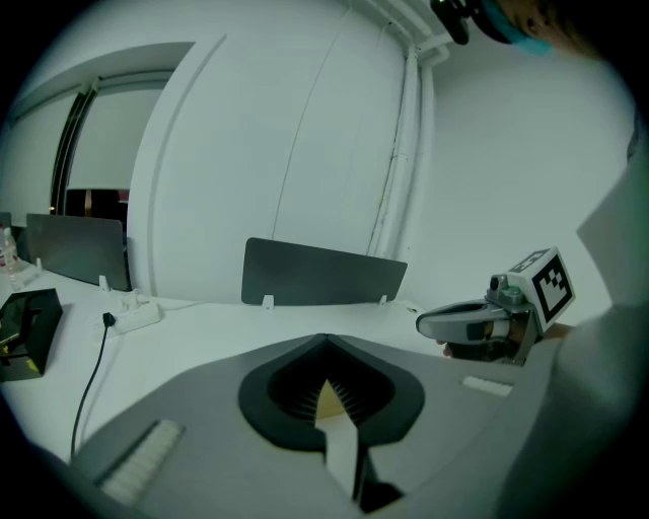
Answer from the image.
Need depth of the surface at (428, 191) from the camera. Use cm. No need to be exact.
I'd say 80 cm.
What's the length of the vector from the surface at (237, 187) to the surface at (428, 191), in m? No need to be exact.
1.03 m
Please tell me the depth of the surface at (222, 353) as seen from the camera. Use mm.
It's 298 mm away.
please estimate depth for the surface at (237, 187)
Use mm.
471 mm, roughly.
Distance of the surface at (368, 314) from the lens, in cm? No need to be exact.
That's 67 cm.
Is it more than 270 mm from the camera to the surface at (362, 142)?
Yes.
